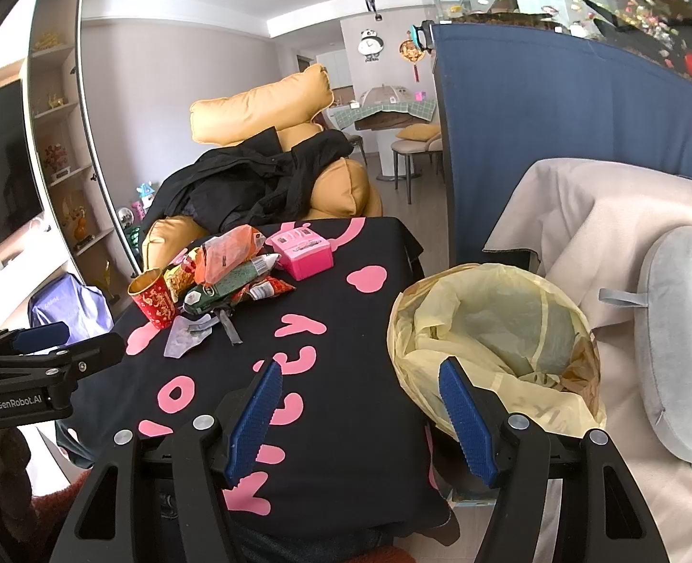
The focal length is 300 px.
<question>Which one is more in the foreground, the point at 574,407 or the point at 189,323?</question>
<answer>the point at 574,407</answer>
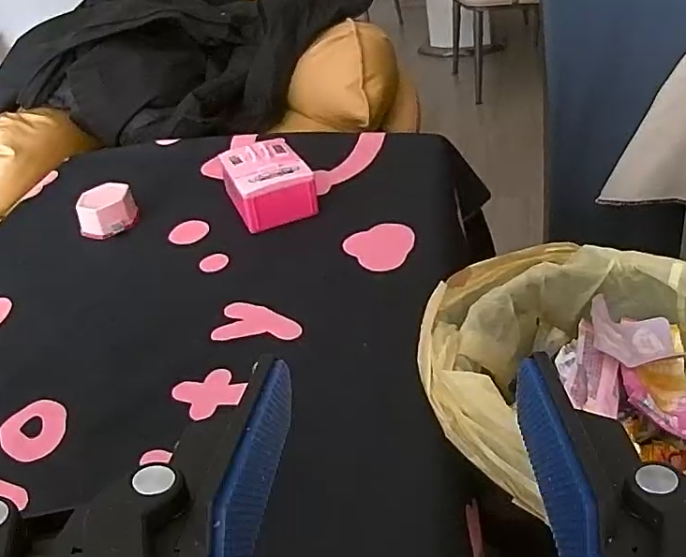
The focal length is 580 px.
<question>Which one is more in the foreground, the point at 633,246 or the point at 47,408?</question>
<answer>the point at 47,408</answer>
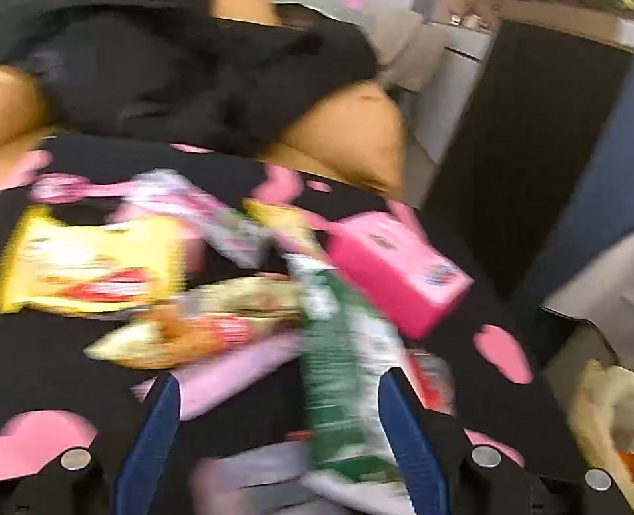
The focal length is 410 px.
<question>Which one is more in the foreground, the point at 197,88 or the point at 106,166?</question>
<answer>the point at 106,166</answer>
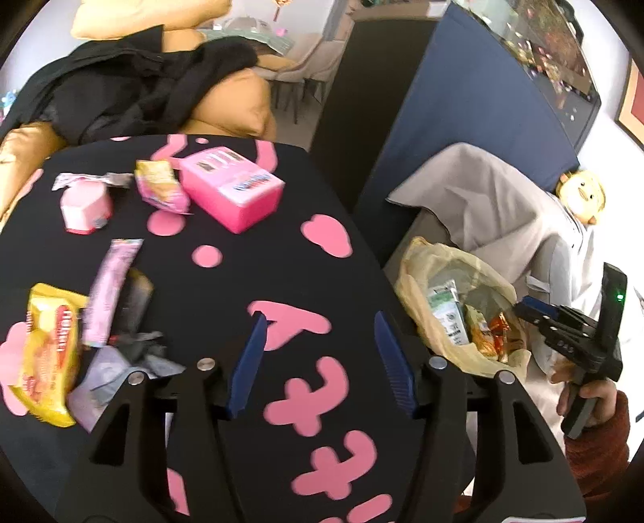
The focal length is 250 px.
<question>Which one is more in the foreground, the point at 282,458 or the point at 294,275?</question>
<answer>the point at 282,458</answer>
